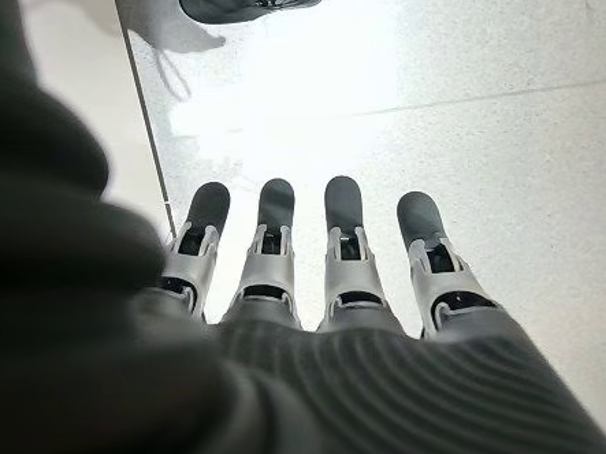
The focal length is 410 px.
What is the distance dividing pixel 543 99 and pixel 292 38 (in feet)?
1.137

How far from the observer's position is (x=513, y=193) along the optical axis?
607mm

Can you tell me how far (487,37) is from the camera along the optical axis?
51.4cm

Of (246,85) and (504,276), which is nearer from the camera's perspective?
(246,85)

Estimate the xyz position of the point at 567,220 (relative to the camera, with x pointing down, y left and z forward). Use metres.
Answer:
(-0.011, -0.392, 0.635)

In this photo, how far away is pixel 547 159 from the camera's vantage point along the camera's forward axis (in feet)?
1.940

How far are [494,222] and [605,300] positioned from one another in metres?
0.253

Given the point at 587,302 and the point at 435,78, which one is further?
the point at 587,302

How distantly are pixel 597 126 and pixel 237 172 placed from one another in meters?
0.500

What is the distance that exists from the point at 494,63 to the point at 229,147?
1.186ft

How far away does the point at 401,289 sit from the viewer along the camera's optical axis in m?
0.652

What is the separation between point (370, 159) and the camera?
0.563 metres

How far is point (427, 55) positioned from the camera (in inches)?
20.24

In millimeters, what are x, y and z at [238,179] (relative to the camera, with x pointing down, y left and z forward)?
(-66, 89, 552)

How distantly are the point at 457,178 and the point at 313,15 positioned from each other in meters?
0.299

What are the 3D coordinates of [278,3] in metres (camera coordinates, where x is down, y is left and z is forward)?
(-0.258, 0.028, 0.448)

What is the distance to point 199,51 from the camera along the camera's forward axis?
1.574 feet

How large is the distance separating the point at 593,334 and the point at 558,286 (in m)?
0.126

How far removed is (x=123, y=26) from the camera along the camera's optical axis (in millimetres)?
455

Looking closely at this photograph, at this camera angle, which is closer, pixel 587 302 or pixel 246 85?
pixel 246 85

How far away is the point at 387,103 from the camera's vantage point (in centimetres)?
53.4
